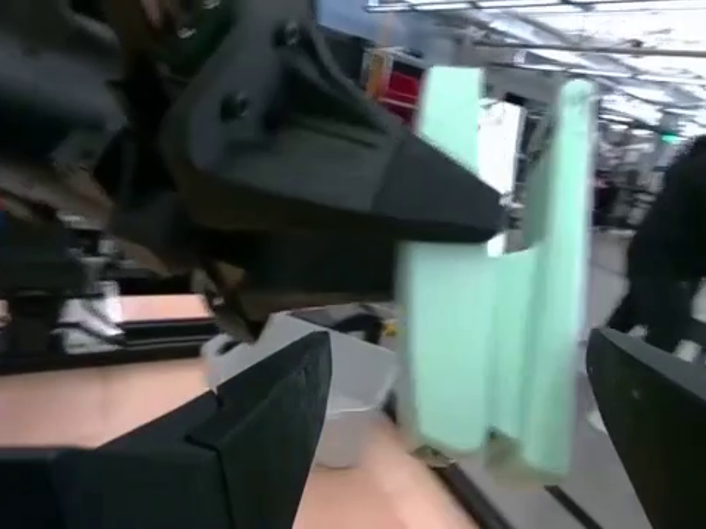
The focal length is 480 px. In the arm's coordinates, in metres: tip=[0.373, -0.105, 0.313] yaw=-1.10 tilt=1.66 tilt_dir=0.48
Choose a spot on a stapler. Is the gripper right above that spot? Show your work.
Stapler: pixel (506, 264)
Spot straight below the gripper: (458, 348)
Offset right in the image ≈ 0.010 m
Offset up in the image ≈ 0.016 m
Image right, in the arm's axes = (cos(yaw), sin(yaw)) = (cos(-1.10), sin(-1.10)) = (0.454, -0.891)
Image up, in the arm's axes = (-sin(yaw), cos(yaw)) = (0.891, 0.454)
Move = offset right * image right + offset up * image up = 0.010 * (0.454, -0.891) + 0.016 * (0.891, 0.454) = (0.019, -0.002) m
Target = tip + move = (0.373, -0.105) + (0.019, -0.002) = (0.392, -0.107) m
Distance to move = sqrt(0.019^2 + (-0.002)^2) = 0.019 m
Lined up (within 0.02 m)? 0.019 < 0.02, so yes
